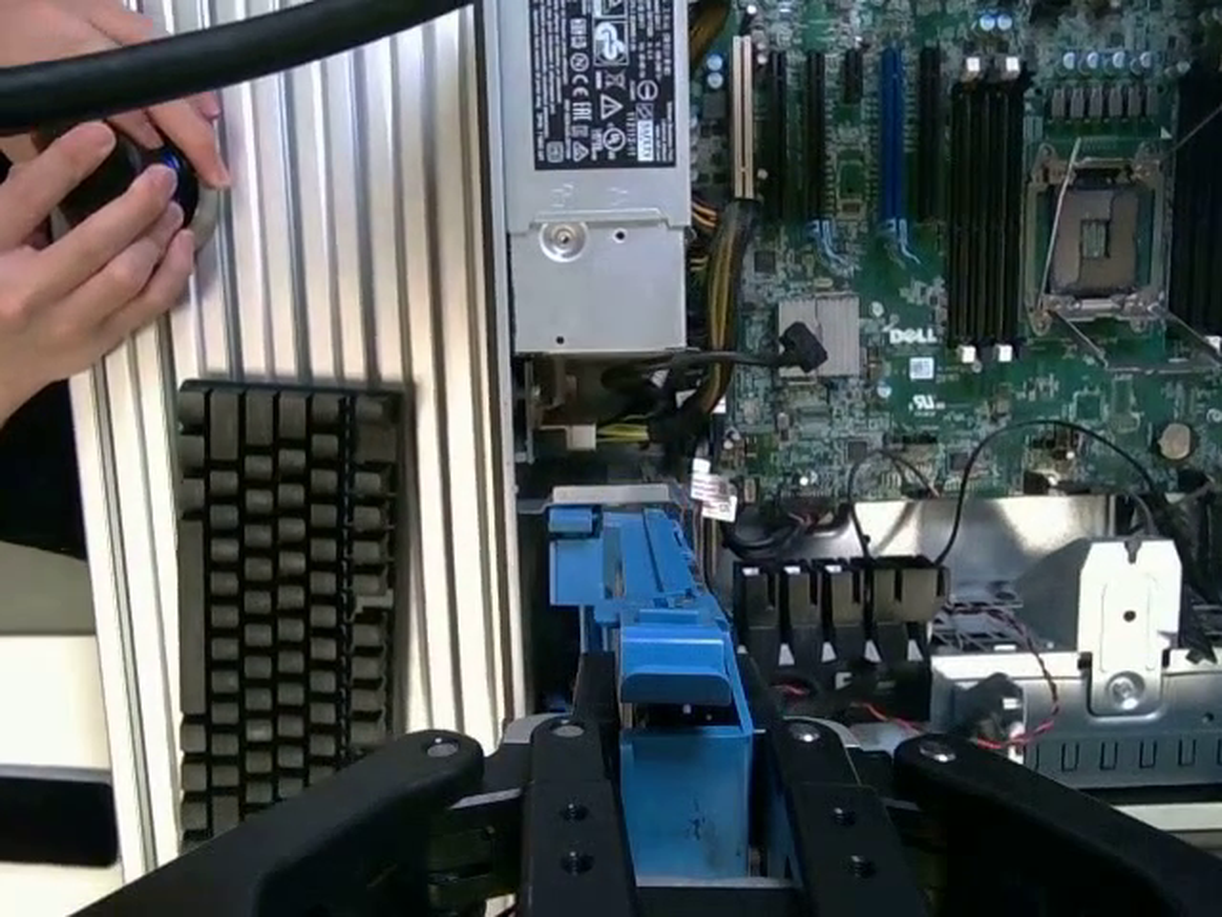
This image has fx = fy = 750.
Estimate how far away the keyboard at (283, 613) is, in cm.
42.1
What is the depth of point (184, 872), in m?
0.076
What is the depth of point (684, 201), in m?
0.269
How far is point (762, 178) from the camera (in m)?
0.405
